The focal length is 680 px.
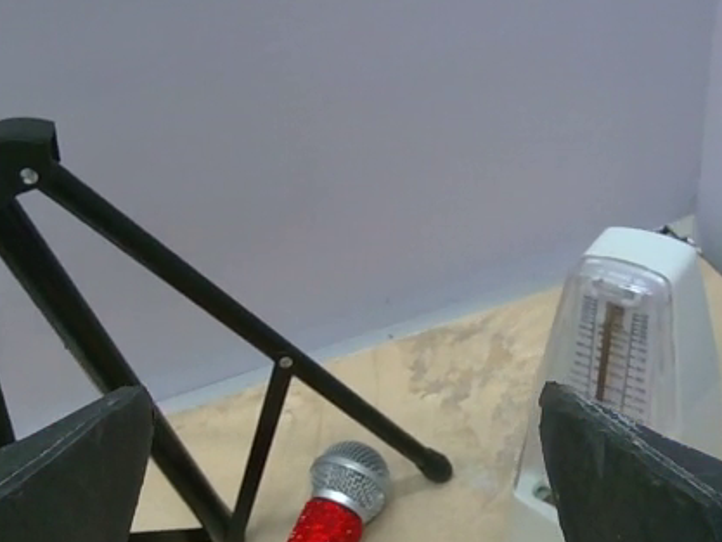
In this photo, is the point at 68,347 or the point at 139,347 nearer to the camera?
the point at 68,347

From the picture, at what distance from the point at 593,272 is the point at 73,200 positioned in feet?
0.68

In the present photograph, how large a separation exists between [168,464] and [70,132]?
0.23m

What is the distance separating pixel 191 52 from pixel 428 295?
268mm

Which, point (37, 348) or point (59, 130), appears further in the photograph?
point (37, 348)

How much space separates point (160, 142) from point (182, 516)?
0.26m

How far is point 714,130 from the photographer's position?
1.757 ft

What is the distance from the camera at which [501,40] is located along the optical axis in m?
0.48

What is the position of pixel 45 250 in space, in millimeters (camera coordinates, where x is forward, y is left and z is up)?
(283, 132, 9)

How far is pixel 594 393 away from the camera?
0.955 ft

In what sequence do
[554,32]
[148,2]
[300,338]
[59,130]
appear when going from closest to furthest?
[148,2]
[59,130]
[554,32]
[300,338]

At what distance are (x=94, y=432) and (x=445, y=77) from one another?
417 millimetres

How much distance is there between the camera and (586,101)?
0.52m

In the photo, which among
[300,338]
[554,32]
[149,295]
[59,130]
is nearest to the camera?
[59,130]

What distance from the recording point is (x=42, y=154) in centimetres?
25.5

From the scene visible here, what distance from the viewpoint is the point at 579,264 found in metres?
0.28

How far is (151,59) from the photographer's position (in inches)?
17.09

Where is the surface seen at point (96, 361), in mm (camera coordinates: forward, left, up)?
(308, 122, -41)

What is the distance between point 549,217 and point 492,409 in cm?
18.1

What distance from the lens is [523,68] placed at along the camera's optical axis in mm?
494

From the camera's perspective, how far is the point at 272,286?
1.768ft

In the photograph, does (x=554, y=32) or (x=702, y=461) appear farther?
(x=554, y=32)

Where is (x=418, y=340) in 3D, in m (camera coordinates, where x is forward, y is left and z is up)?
(0.545, -0.045, -0.056)
